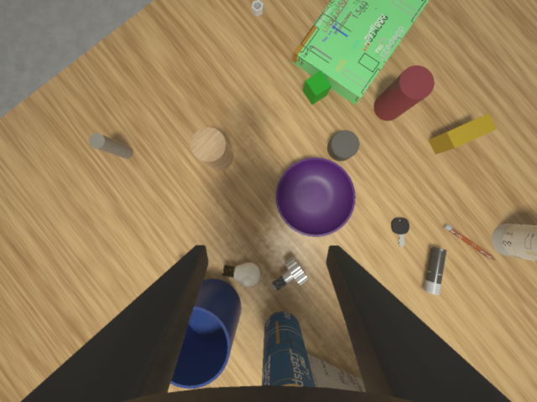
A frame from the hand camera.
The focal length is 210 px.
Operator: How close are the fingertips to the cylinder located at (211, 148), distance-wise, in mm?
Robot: 199 millimetres.
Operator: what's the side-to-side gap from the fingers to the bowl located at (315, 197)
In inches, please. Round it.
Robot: Right 3 inches.
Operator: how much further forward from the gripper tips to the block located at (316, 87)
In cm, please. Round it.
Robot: 26 centimetres.
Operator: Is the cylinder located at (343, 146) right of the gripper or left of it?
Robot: Right.
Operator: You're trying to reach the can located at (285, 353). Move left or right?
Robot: Right.
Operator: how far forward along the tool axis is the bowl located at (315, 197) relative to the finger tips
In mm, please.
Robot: 201 millimetres.
